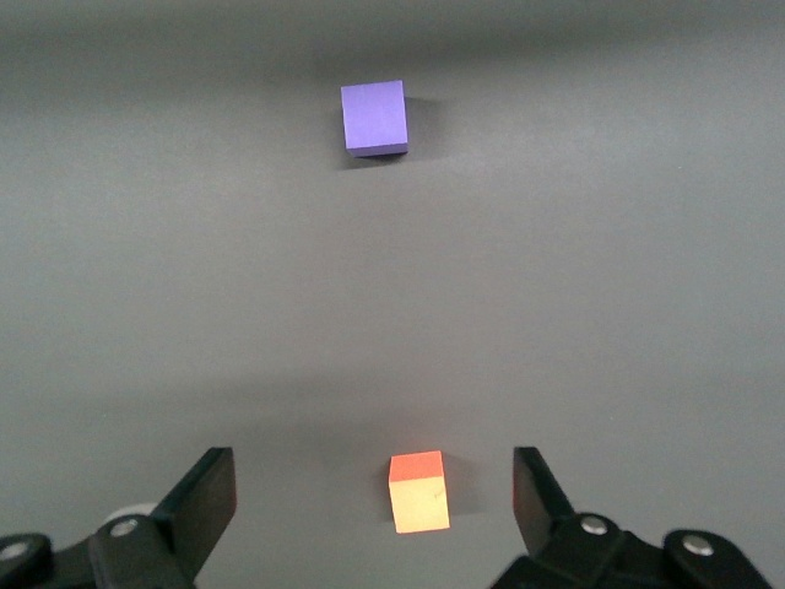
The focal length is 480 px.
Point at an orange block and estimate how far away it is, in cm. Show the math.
Pixel: (418, 491)
Edges: (413, 453), (422, 532)
Span in the image = √((422 - 413)² + (532 - 453)²) = 80 px
Real span ≈ 8.5 cm
Distance from the camera = focal length × real span / span in the image = 480 × 8.5 / 80 = 51.0 cm
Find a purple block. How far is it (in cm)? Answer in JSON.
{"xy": [374, 115], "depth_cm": 46.0}
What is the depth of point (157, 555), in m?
0.10
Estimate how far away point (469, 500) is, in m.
0.58
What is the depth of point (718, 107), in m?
0.50
